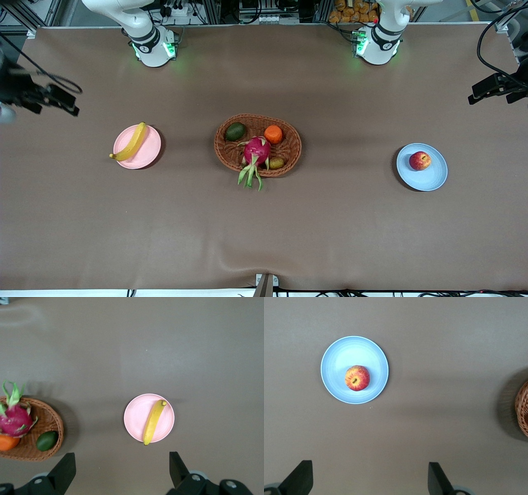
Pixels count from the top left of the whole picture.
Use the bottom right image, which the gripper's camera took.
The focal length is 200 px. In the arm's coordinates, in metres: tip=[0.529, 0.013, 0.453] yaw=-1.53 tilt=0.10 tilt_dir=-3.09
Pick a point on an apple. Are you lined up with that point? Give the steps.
Apple: pixel (357, 377)
Spot straight below the gripper: (379, 393)
Offset right in the picture ≈ -0.057 m
Offset up in the picture ≈ 0.051 m
Picture right, in the arm's axes = (cos(yaw), sin(yaw)) = (cos(-1.53), sin(-1.53)) = (0.041, -0.999)
Picture up, in the arm's axes = (-sin(yaw), cos(yaw)) = (0.999, 0.041)
Move = offset right · picture right + offset up · picture up = -0.057 · (0.041, -0.999) + 0.051 · (0.999, 0.041) = (0.049, 0.059) m
Target = tip + move = (0.529, 0.013) + (0.049, 0.059) = (0.578, 0.072) m
Distance to move = √(0.049² + 0.059²) = 0.077 m
Lined up (within 0.02 m)? 0.077 ≥ 0.02, so no
